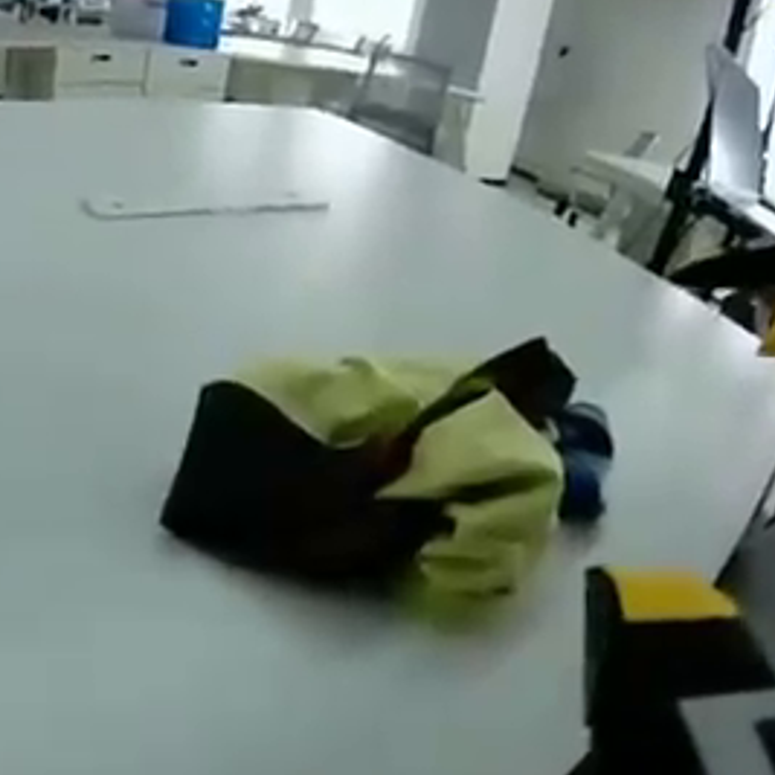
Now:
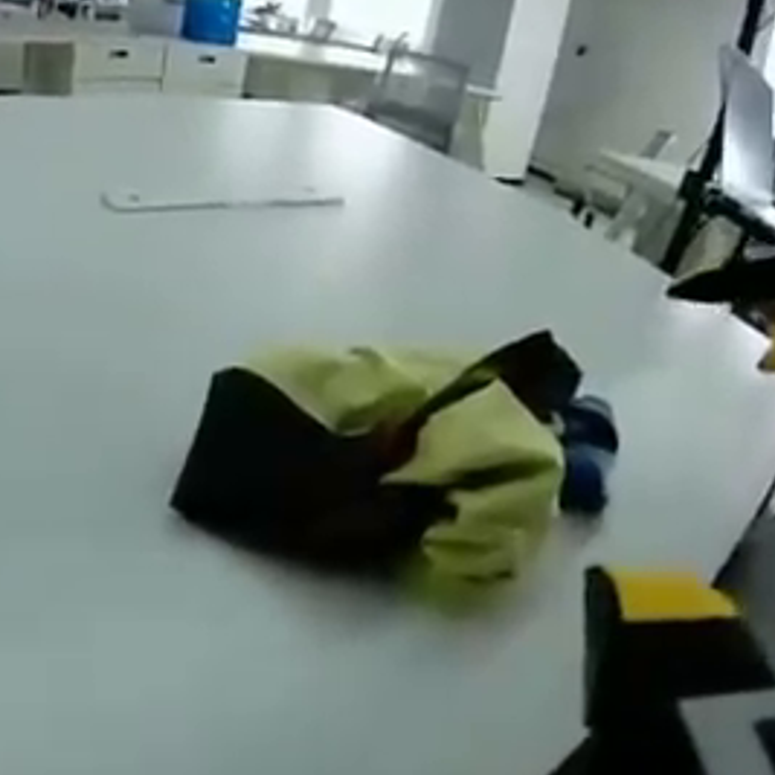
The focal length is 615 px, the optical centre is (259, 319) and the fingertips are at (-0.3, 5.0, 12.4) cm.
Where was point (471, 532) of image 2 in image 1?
[469, 548]
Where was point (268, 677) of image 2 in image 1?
[263, 693]
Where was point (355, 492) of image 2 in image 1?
[349, 507]
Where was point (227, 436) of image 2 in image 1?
[217, 451]
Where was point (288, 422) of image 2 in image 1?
[280, 435]
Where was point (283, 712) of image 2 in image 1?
[279, 734]
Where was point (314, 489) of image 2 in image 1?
[307, 503]
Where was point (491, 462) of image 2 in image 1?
[489, 477]
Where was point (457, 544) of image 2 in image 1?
[454, 560]
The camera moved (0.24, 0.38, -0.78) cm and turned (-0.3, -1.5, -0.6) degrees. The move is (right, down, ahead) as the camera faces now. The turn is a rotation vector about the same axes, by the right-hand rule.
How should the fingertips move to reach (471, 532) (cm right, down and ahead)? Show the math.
Match in image 1: (469, 548)
Lens distortion: too large to triangulate
Depth by eye ≈ 24.0 cm
Right of the camera ≈ 9.1 cm
Down from the camera ≈ 9.1 cm
Offset = (right, down, depth) - fingertips = (9.1, 9.1, 24.0) - (-0.3, 5.0, 12.4) = (9.4, 4.1, 11.6) cm
Between the fingers? no
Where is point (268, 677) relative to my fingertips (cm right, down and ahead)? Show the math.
Match in image 1: (263, 693)
Lens distortion: too large to triangulate
Depth by eye ≈ 21.7 cm
Right of the camera ≈ 0.4 cm
Down from the camera ≈ 14.4 cm
Offset = (right, down, depth) - fingertips = (0.4, 14.4, 21.7) - (-0.3, 5.0, 12.4) = (0.7, 9.4, 9.3) cm
Between the fingers? no
